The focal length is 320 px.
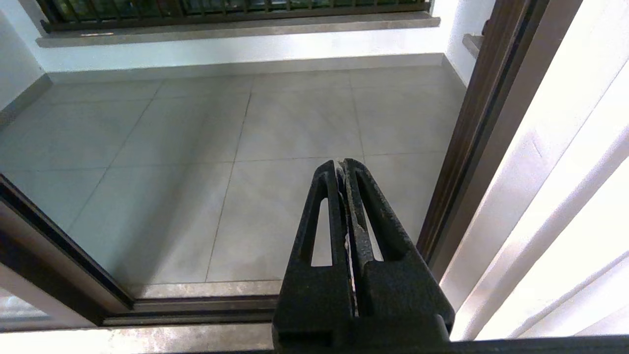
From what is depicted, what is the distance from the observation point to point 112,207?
1299 mm

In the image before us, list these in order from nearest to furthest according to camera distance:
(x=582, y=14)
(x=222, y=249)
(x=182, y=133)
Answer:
(x=582, y=14)
(x=222, y=249)
(x=182, y=133)

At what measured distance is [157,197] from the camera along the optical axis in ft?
4.335

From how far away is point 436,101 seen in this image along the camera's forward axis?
5.412 feet

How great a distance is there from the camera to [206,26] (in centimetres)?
192.5

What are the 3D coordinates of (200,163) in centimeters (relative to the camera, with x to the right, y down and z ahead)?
(-52.2, -6.9, 144.1)

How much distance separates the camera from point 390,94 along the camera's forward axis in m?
1.707

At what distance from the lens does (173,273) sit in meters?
1.097

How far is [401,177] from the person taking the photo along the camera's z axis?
1328mm

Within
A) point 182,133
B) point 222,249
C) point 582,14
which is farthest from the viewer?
point 182,133

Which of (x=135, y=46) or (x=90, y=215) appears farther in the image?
(x=135, y=46)

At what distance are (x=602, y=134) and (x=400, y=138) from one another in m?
1.234

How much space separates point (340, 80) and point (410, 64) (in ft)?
1.490

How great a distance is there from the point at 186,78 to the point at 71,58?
2.637ft

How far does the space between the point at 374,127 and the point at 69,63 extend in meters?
1.999

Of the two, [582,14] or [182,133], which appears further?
[182,133]

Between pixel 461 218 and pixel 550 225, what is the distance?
154 mm

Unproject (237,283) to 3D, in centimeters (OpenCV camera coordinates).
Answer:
(-25.6, 35.2, 105.4)

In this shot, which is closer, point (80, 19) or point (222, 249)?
point (222, 249)

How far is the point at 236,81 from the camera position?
186.3 cm

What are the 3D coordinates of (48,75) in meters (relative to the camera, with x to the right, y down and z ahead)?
(-1.725, -0.676, 2.024)

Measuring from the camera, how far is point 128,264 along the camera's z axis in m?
1.123

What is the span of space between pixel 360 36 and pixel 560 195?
72.52 inches
